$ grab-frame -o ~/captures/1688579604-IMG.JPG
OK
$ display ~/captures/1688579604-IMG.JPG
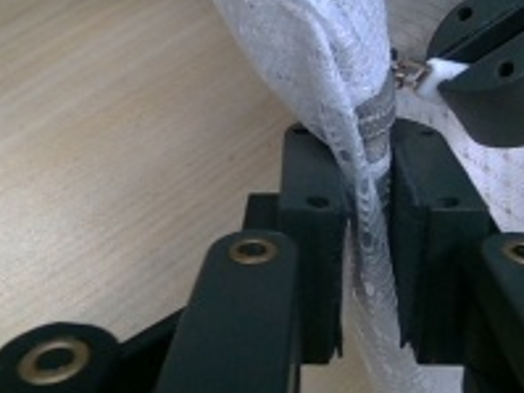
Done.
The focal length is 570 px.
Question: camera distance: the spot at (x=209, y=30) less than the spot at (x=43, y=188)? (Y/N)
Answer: N.

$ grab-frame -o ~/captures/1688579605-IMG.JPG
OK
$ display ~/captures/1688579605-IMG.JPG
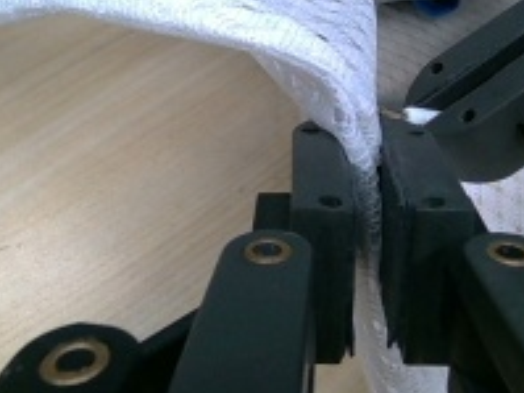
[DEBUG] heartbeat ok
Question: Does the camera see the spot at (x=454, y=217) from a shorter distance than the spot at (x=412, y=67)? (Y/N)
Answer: Y.

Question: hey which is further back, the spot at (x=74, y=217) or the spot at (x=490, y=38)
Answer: The spot at (x=74, y=217).

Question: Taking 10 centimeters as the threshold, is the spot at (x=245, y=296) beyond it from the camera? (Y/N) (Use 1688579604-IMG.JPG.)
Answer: N.

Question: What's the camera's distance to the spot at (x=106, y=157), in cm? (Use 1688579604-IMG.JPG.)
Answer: 15.4 centimeters.

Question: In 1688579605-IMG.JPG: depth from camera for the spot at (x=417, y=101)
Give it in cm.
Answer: 11.7 centimeters.

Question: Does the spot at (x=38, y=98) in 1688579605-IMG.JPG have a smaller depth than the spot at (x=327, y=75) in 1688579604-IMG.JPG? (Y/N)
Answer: N.

